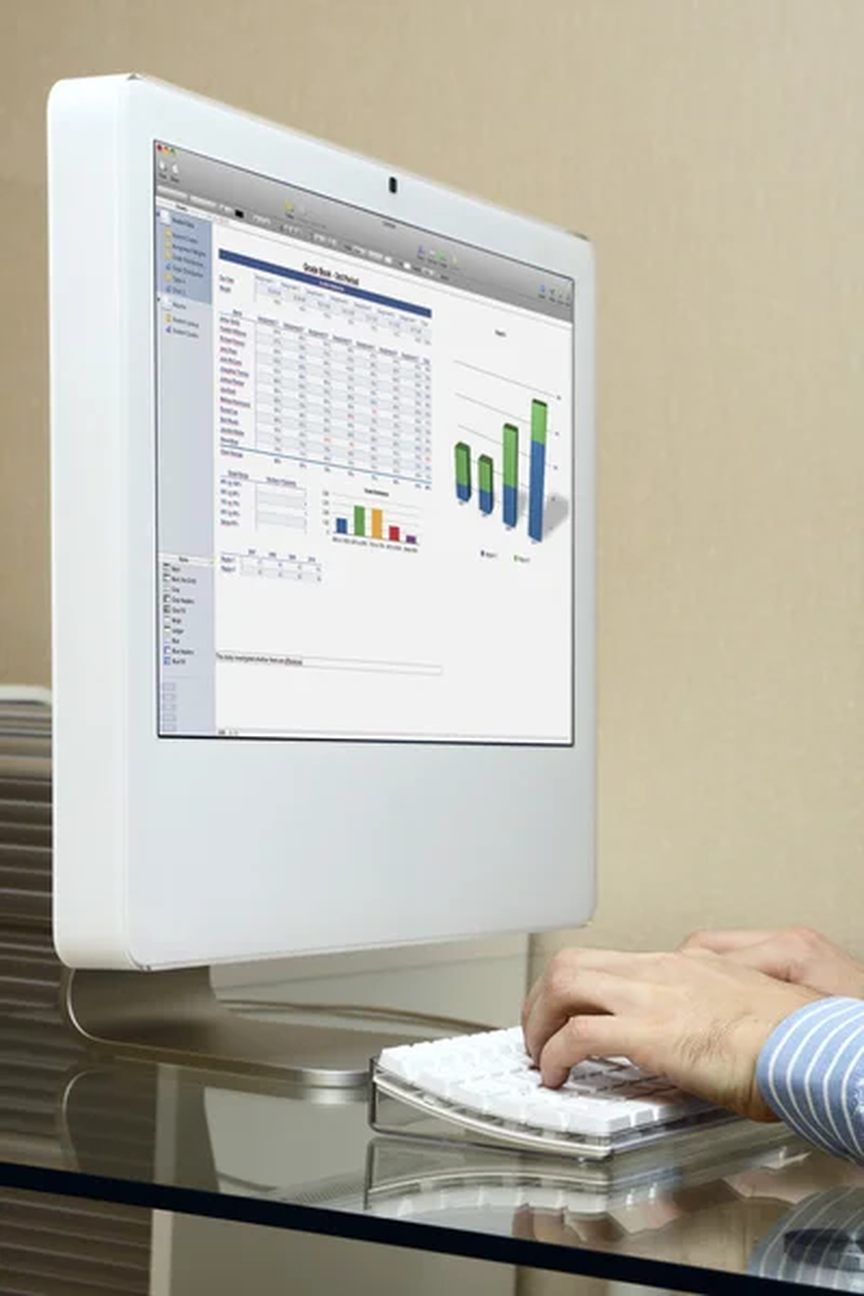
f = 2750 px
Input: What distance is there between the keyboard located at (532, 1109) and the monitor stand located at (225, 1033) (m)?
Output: About 0.31 m.
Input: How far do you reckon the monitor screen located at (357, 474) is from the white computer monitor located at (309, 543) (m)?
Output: About 0.05 m.
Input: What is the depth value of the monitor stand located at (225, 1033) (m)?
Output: About 1.39 m.
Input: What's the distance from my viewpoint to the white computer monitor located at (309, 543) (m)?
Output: About 1.35 m.
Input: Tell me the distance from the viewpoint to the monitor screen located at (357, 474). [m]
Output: About 1.37 m.
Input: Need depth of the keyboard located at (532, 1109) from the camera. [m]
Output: About 1.12 m.
